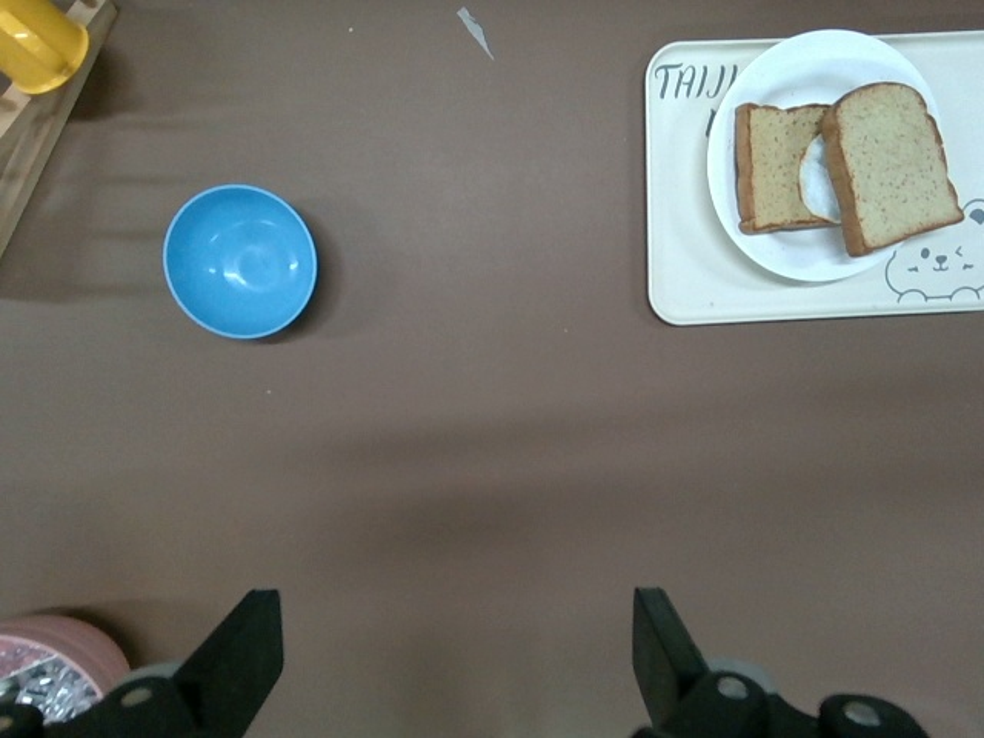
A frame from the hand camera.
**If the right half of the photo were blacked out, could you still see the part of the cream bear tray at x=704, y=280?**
no

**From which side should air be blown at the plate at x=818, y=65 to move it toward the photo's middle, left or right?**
right

